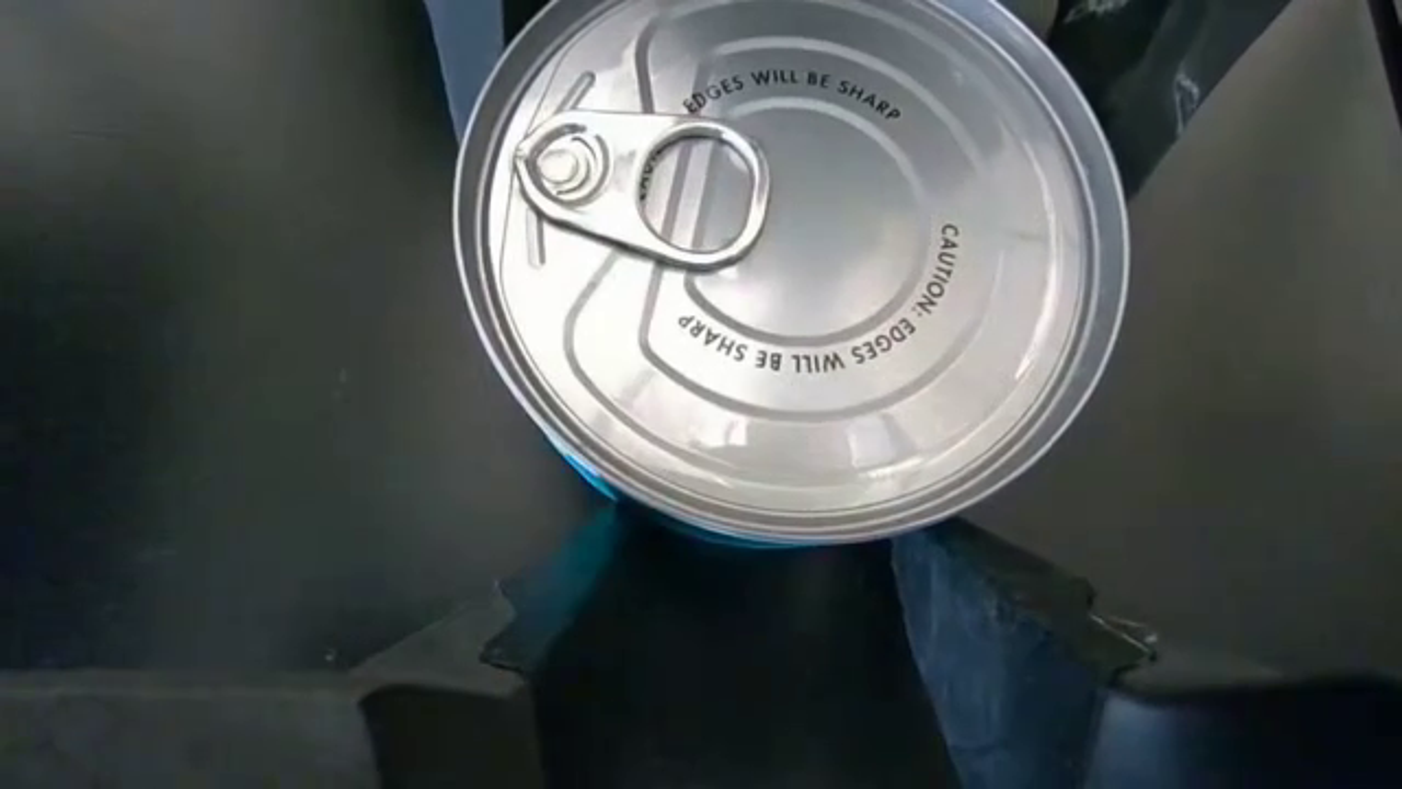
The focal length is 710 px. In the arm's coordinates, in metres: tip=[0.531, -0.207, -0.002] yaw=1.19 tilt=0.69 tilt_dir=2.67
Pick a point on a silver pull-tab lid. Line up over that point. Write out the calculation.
Silver pull-tab lid: pixel (791, 261)
Going straight down, the gripper lands at: (772, 524)
Error right in the picture ~ -0.002 m
Error up in the picture ~ 0.026 m
Picture right, in the arm's axes = (cos(yaw), sin(yaw)) = (cos(1.19), sin(1.19)) = (0.372, 0.928)
Picture up, in the arm's axes = (-sin(yaw), cos(yaw)) = (-0.928, 0.372)
Move = error right * picture right + error up * picture up = -0.002 * (0.372, 0.928) + 0.026 * (-0.928, 0.372) = (-0.025, 0.008) m
Goal = tip + move = (0.531, -0.207) + (-0.025, 0.008) = (0.506, -0.199) m
Distance to move = sqrt((-0.025)**2 + 0.008**2) = 0.026 m
Already lined up (within 0.02 m)? 0.026 >= 0.02, so no
